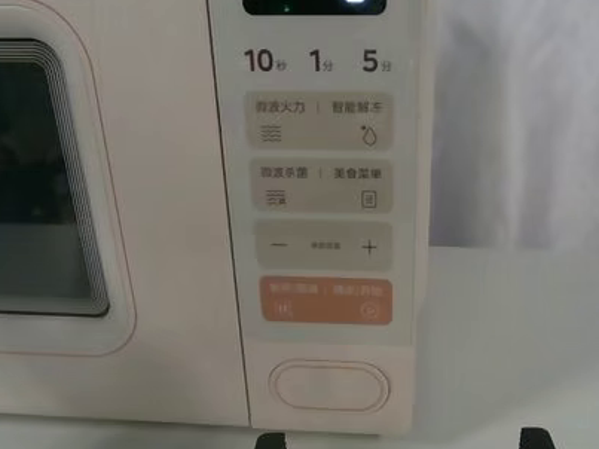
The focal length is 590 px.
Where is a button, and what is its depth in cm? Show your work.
Pixel: (329, 387)
Endpoints: (269, 385), (388, 385)
Span in the image = 388 - 269 = 119 px
Real span: about 5.7 cm
Distance = focal length * real span / span in the image = 590 * 5.7 / 119 = 28.3 cm
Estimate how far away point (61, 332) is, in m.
0.28
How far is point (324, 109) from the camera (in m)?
0.23
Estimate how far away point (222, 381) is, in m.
0.28
